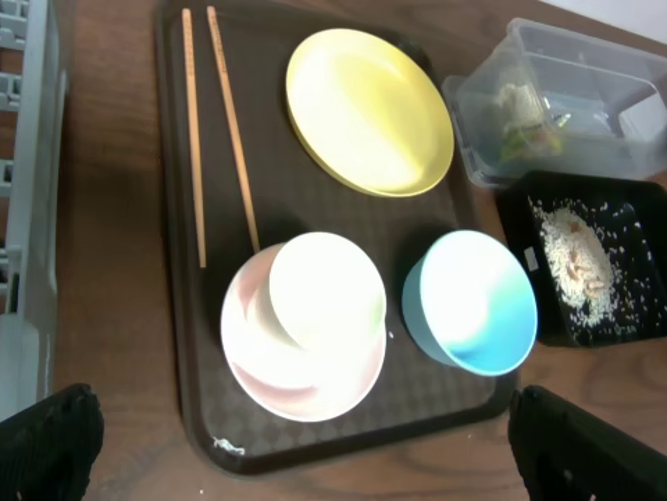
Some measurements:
viewer distance to the spot at x=496, y=50:
465 mm.
farther of the spot at x=437, y=153 and the spot at x=159, y=223:
The spot at x=437, y=153.
the spot at x=626, y=88 z-depth:
612 mm.
the spot at x=139, y=155 camera distance:
335 mm.
estimated depth of the spot at x=374, y=73:
472 mm.
